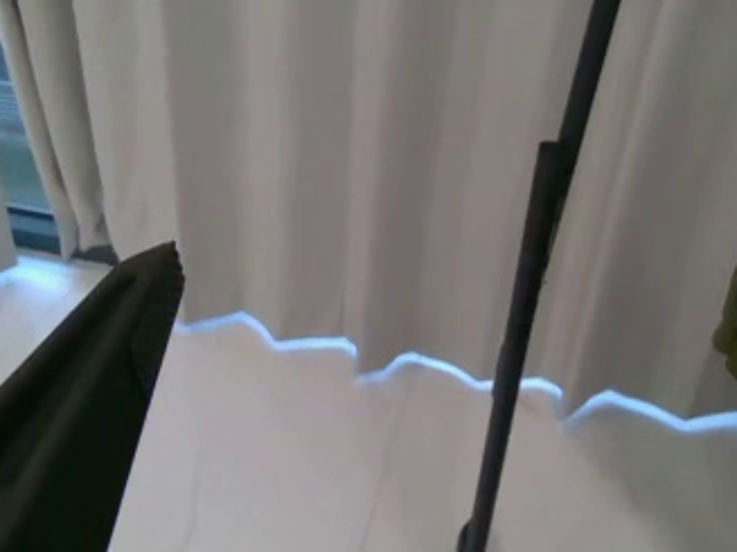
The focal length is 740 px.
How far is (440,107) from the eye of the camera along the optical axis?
128.6 centimetres

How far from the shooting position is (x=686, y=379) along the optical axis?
1.40m

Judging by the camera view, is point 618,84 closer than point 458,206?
Yes

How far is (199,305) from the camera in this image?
158.2 cm

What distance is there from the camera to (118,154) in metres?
1.51

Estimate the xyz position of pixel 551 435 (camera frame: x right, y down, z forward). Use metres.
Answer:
(0.355, 0.311, 1.399)

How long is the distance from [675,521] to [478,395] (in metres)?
0.43

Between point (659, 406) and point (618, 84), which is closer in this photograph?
point (618, 84)

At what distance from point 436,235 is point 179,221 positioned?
0.52 m

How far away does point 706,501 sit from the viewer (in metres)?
1.27

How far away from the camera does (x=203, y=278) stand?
1559 millimetres

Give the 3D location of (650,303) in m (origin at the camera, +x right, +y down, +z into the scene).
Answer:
(0.531, 0.052, 1.351)

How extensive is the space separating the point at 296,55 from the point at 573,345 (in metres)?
0.75

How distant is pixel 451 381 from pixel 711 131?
27.19 inches

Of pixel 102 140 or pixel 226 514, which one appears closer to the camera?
pixel 226 514

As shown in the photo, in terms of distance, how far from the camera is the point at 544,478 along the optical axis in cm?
130.9

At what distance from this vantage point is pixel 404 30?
3.985 feet

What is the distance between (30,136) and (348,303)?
0.74 m

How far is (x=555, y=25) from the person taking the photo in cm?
115.2

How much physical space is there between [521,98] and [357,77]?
0.944 feet

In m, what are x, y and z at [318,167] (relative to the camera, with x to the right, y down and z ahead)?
(-0.091, -0.202, 1.381)
